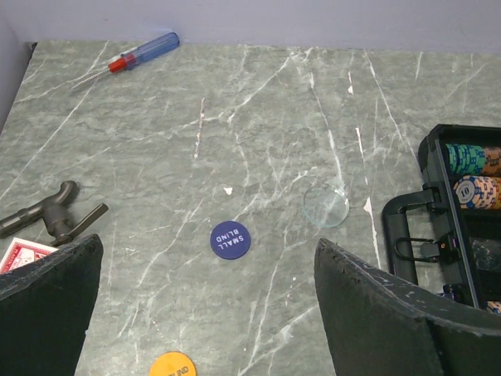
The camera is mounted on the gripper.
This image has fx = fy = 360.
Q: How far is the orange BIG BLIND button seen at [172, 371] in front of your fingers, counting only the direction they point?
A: 1.5 centimetres.
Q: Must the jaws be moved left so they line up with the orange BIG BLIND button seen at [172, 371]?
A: Yes.
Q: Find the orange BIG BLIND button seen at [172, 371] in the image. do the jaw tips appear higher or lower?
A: Higher.
